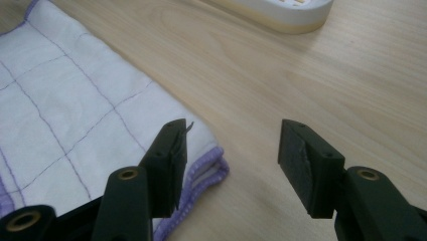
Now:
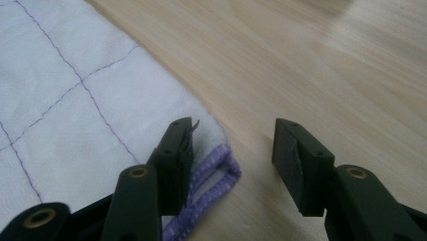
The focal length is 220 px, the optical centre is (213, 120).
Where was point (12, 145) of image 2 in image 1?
[66, 155]
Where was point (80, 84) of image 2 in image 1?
[112, 110]
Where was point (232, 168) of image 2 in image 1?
[222, 165]
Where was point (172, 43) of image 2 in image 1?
[178, 78]
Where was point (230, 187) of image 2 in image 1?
[221, 178]
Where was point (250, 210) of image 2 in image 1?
[237, 196]
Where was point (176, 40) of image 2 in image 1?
[181, 75]
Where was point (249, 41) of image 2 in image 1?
[235, 73]
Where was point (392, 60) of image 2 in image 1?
[345, 81]
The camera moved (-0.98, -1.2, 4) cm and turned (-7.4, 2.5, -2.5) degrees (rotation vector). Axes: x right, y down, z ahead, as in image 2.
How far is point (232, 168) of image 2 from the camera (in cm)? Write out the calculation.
In image 1: (222, 165)
Lens distortion: small
Corrected for the turn = (222, 165) rotated by (7.4, -2.5, 2.5) degrees = (211, 136)
Shift in y = 136 − 168 = -32 px
Pixels from centre = 136 − 120 = 16 px
Depth = (focal length × move down − pixels from centre × move ahead) / shift = (220 × (-1.2) − 16 × 4) / (-32) = (-264 − 64) / (-32) = -328 / (-32) = 10.2 cm
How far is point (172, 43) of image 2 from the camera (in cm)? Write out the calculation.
In image 1: (178, 78)
Lens distortion: small
Corrected for the turn = (178, 78) rotated by (7.4, -2.5, 2.5) degrees = (169, 45)
Shift in x = 169 − 172 = -3 px, too small to triangulate
Depth ≈ 14.3 cm
